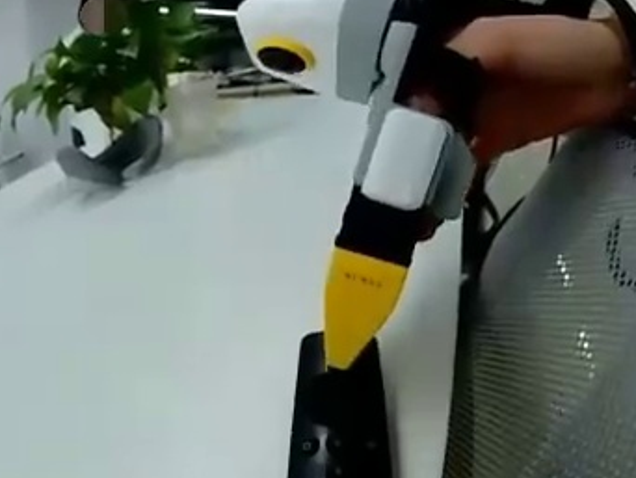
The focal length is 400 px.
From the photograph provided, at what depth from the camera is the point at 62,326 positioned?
0.229m

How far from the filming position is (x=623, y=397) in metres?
0.090

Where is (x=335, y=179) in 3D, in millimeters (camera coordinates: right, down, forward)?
(19, -67, 439)

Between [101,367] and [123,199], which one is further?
[123,199]

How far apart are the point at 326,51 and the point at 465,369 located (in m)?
0.165

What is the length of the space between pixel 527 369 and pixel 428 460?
0.058 m

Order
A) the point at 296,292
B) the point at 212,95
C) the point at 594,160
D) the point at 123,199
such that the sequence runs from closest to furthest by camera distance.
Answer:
the point at 594,160
the point at 296,292
the point at 123,199
the point at 212,95

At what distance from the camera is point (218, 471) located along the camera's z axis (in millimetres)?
131

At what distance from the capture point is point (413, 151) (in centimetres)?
11.6

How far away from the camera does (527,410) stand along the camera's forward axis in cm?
12.9

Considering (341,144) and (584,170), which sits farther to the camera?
(341,144)

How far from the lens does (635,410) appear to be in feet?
0.272

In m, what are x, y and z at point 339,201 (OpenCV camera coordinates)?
(0.020, -0.036, 0.378)

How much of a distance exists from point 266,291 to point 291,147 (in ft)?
1.287

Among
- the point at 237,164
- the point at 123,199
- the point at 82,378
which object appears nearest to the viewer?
the point at 82,378

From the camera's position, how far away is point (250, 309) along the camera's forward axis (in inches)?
9.00

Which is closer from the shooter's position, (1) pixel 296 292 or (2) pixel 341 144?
(1) pixel 296 292

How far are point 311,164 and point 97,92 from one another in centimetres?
37.3

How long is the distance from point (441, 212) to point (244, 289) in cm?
14.9

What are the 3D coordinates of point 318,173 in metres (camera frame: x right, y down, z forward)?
(0.000, -0.077, 0.460)

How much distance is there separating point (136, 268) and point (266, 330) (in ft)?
0.467

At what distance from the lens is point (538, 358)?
140 millimetres

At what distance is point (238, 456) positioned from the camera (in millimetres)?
138
